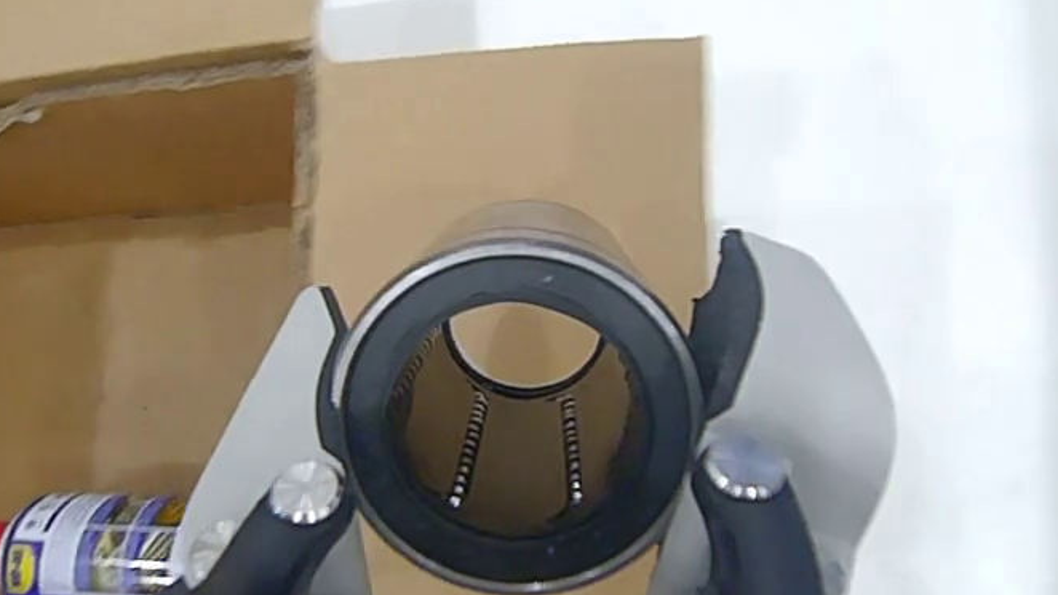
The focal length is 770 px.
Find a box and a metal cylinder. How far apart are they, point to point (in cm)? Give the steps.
Box: pixel (2, 195), depth ≈ 38.6 cm
Metal cylinder: pixel (550, 483), depth ≈ 11.9 cm
Gap in the image plane ≈ 28.0 cm
Depth gap = 38.6 - 11.9 = 26.7 cm
Distance = √(gap in the image plane² + depth gap²) = √(28.0² + 26.7²) = 38.7 cm
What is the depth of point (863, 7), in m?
0.37
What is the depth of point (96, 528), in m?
0.35
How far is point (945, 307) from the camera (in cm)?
34.7
